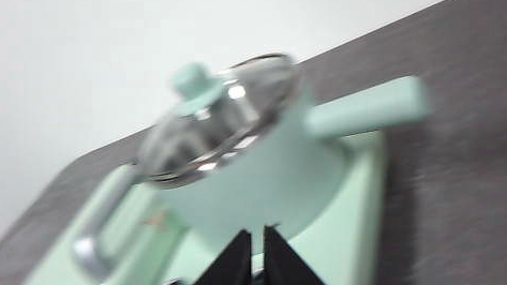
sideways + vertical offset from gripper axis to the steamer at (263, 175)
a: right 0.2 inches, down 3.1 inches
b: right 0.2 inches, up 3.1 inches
a: right 0.2 inches, down 3.1 inches
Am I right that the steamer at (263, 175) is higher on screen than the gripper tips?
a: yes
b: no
a: yes
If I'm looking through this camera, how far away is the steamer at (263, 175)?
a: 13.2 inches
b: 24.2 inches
a: 13.2 inches
